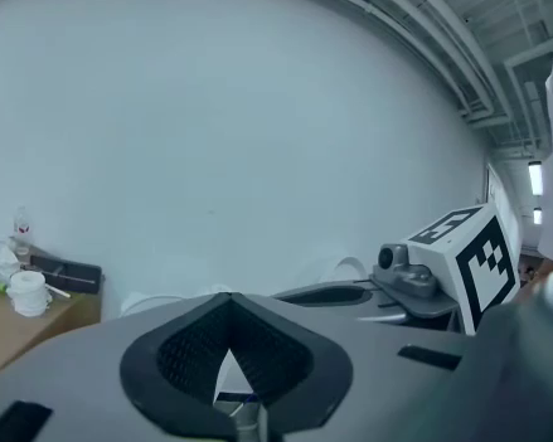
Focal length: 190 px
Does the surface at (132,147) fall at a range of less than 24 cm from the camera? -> No
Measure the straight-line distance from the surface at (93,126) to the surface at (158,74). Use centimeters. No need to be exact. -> 37
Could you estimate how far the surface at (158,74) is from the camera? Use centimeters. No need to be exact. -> 57
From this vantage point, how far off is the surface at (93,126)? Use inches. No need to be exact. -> 20
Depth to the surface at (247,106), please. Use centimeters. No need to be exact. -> 73
